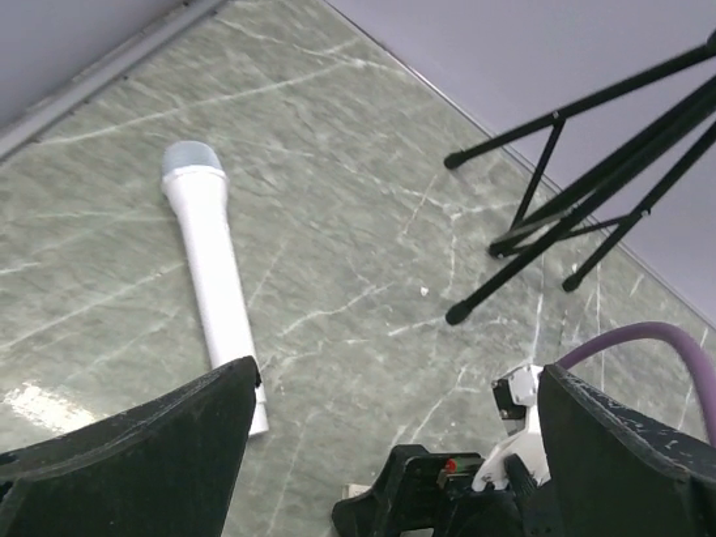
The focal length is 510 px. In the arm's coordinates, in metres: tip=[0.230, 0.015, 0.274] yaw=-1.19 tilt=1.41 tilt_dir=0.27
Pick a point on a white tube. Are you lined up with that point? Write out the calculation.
White tube: pixel (217, 284)
Spot straight below the gripper: (202, 492)
Offset right in the image ≈ -0.024 m (measured parallel to the ground, though from here the point appears right of the landing spot)
Offset up in the image ≈ 0.141 m
Image right, in the arm's axes = (cos(yaw), sin(yaw)) = (cos(-1.19), sin(-1.19)) = (0.372, -0.928)
Image up, in the arm's axes = (-sin(yaw), cos(yaw)) = (0.928, 0.372)
Move = offset right × image right + offset up × image up = -0.024 × (0.372, -0.928) + 0.141 × (0.928, 0.372) = (0.122, 0.075) m
Goal = tip + move = (0.230, 0.015) + (0.122, 0.075) = (0.352, 0.090) m
Length of the move = √(0.122² + 0.075²) = 0.143 m
Lined up (within 0.02 m)? 0.143 ≥ 0.02, so no
